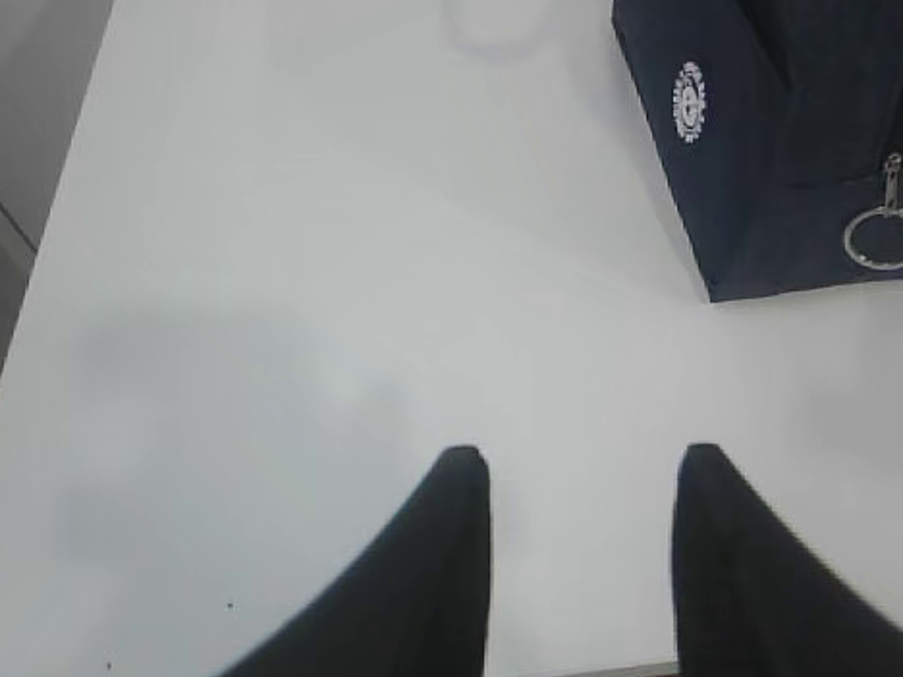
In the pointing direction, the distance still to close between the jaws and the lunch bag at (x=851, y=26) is 0.223 m.
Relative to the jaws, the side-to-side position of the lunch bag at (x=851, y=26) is 0.091 m to the right.
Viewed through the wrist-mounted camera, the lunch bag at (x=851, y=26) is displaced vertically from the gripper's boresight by 0.036 m up.
